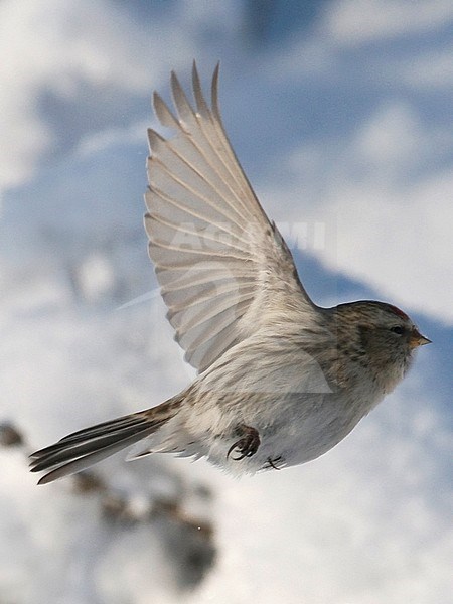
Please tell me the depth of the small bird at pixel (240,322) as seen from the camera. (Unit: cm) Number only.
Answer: 38
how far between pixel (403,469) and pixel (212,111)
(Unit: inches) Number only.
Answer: 4
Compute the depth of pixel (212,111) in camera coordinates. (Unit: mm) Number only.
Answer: 376
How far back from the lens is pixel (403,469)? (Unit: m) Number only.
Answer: 0.40
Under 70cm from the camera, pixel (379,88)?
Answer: yes
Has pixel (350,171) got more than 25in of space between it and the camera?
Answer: no
